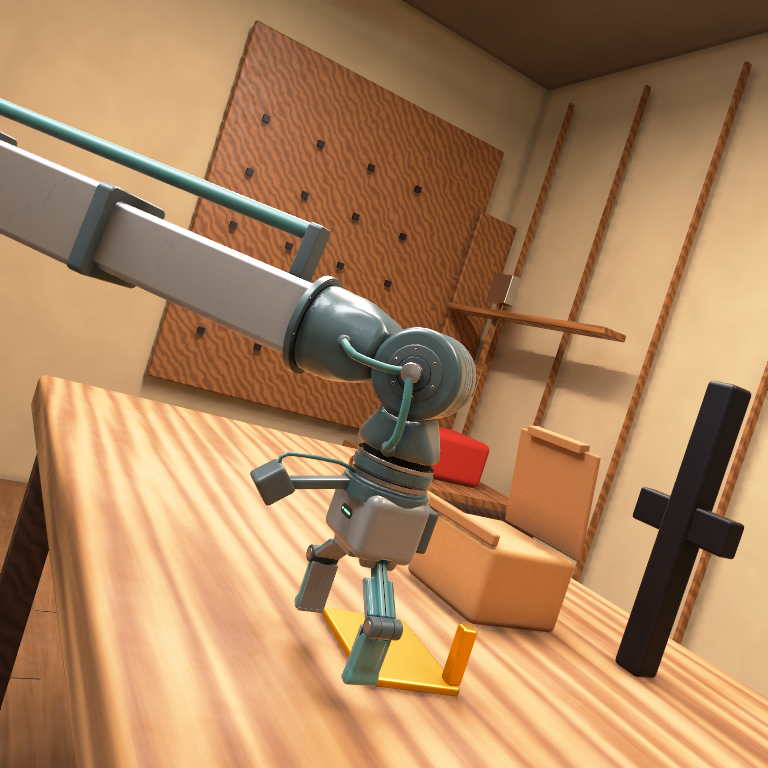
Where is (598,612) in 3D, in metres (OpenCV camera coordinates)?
(0.303, 0.323, 1.019)

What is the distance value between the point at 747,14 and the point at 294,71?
6.183ft

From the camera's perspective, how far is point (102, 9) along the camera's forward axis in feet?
9.74

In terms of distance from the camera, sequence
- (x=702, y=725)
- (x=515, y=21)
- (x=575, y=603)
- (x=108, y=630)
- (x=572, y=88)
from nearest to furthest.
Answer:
(x=108, y=630) → (x=702, y=725) → (x=575, y=603) → (x=515, y=21) → (x=572, y=88)

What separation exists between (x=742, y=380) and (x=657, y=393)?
1.179 ft

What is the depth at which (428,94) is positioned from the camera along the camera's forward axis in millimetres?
3700

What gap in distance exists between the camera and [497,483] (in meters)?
3.56

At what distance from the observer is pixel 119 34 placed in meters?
3.01

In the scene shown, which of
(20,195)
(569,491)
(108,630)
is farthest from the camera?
(569,491)

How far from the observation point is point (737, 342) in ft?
8.63

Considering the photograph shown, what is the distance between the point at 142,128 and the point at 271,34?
71.4 centimetres

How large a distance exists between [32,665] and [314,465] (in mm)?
993

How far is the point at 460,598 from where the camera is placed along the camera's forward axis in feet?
2.67

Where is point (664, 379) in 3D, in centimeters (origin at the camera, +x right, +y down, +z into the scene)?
(111.6, -1.8, 286.6)

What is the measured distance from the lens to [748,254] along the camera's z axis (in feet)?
8.81

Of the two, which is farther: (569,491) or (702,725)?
(569,491)

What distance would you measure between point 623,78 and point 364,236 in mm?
1479

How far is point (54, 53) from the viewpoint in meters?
2.92

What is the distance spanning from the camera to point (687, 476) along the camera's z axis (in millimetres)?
799

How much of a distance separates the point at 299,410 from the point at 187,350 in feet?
2.08

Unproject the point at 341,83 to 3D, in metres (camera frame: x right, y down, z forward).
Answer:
(-0.200, -1.418, 3.400)

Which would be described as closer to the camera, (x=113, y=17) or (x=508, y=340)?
(x=113, y=17)

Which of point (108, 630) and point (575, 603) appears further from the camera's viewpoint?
point (575, 603)
